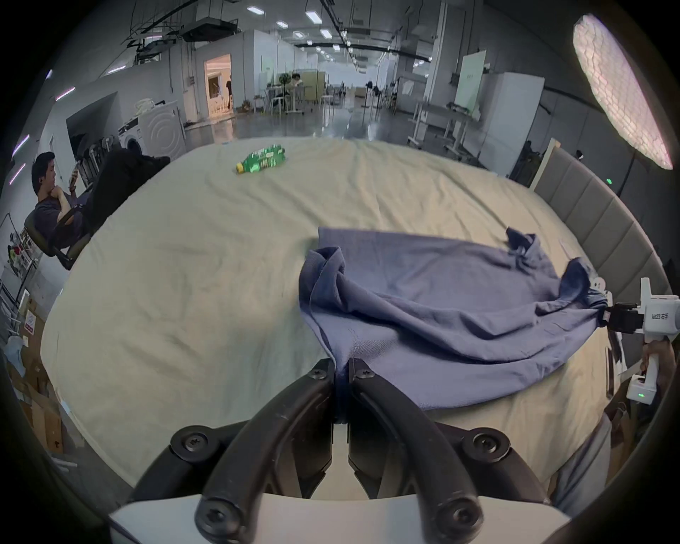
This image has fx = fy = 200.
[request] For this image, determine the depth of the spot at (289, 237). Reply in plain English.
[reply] That's 33.6 cm.
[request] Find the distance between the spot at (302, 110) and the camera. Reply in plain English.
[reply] 391.0 cm from the camera.
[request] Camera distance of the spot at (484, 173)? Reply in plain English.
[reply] 75.0 cm or so.
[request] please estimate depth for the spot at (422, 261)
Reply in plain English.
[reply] 31.8 cm or so.
